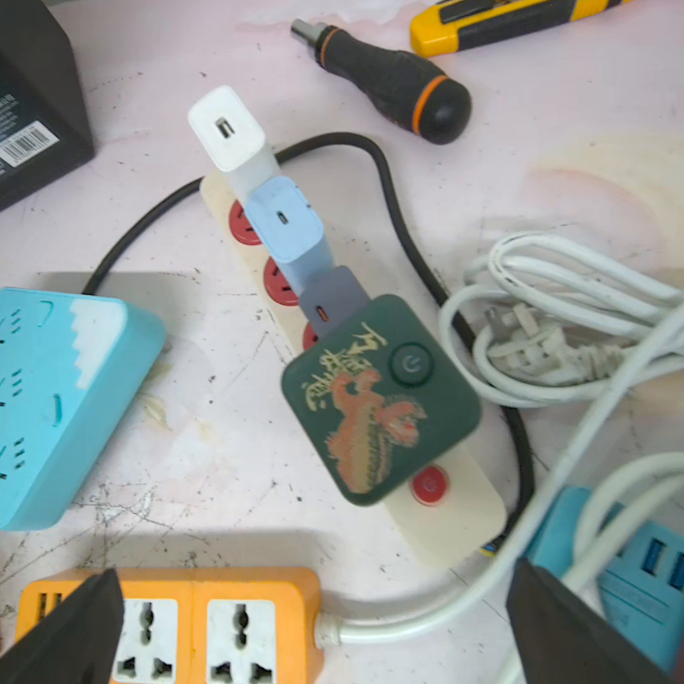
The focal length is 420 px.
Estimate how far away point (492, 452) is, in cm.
21.7
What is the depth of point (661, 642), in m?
0.160
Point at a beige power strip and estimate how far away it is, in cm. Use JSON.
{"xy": [448, 529], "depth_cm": 18.7}
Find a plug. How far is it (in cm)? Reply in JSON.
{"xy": [231, 135], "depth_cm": 20.0}
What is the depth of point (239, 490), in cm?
24.5
